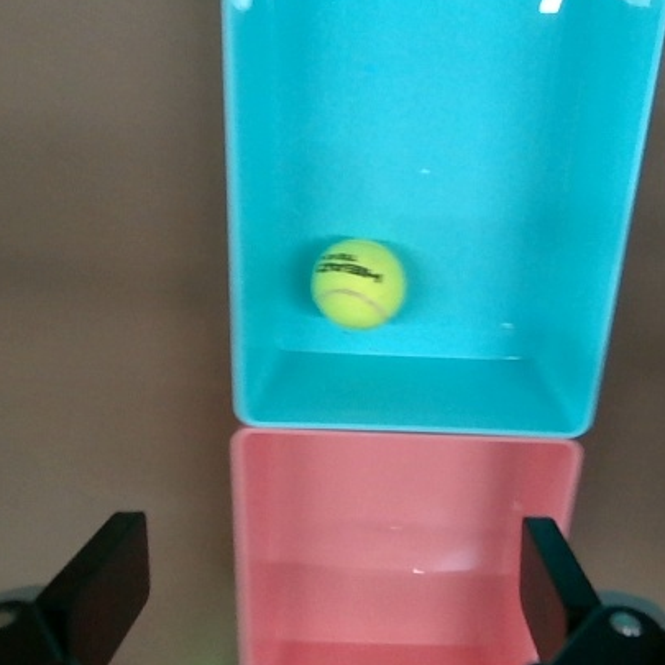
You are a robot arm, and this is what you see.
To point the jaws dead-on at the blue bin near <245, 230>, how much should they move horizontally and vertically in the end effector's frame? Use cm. 6.7 centimetres left / 7.5 centimetres up
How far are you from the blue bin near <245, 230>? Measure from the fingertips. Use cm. 24.3 centimetres
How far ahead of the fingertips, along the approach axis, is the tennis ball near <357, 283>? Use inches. 10.6 inches
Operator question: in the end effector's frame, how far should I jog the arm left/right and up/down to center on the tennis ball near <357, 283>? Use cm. 0.3 centimetres left / 4.0 centimetres up
